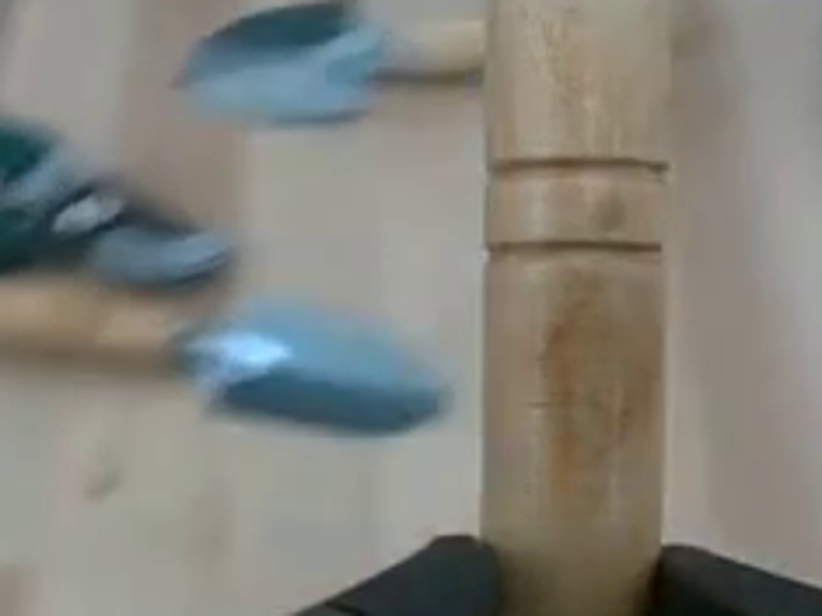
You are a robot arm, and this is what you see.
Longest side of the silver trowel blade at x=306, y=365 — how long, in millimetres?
The physical length of the silver trowel blade at x=306, y=365 comes to roughly 81 millimetres.
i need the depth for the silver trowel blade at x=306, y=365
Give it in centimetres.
In camera coordinates, the silver trowel blade at x=306, y=365 has a depth of 34 centimetres.
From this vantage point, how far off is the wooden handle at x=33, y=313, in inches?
The wooden handle at x=33, y=313 lies at roughly 13 inches from the camera.
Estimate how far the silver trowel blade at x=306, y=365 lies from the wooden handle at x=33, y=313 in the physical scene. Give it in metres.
The vector from the wooden handle at x=33, y=313 to the silver trowel blade at x=306, y=365 has a length of 0.08 metres.
